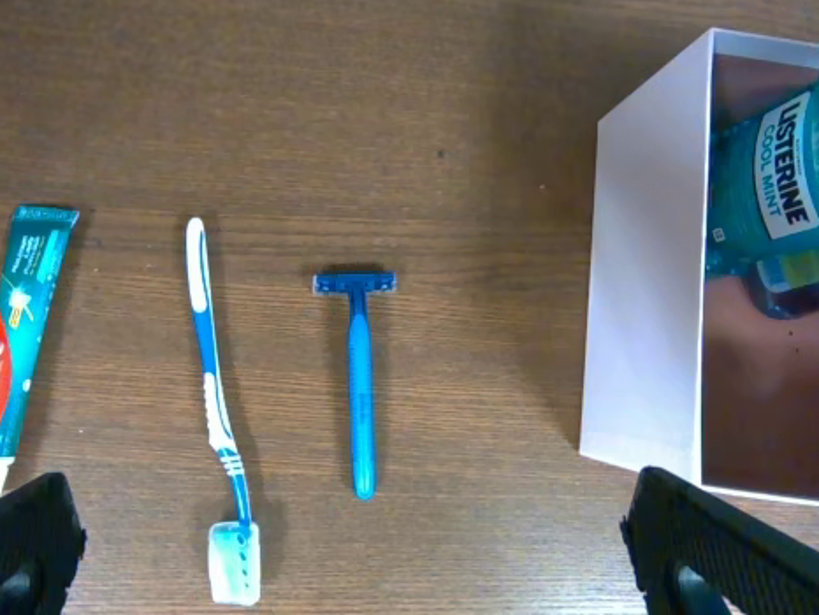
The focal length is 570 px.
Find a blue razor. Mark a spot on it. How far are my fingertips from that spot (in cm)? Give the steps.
Where the fingertips would meet: at (352, 502), depth ≈ 9.5 cm
Blue razor: at (354, 283), depth ≈ 29.4 cm
Forward = object depth - fingertip depth = 29.4 - 9.5 = 19.9 cm
Right of the fingertips ≈ -0.1 cm
Down from the fingertips ≈ -4.2 cm
Total distance = sqrt(forward^2 + right^2 + down^2) = sqrt(19.9^2 + (-0.1)^2 + (-4.2)^2) = 20.3 cm
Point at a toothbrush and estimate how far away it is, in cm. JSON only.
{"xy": [234, 536], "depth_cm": 27.3}
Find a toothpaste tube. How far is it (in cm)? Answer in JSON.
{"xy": [43, 225], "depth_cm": 28.4}
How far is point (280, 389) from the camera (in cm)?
29.3
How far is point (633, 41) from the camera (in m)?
0.34
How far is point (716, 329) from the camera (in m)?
0.32
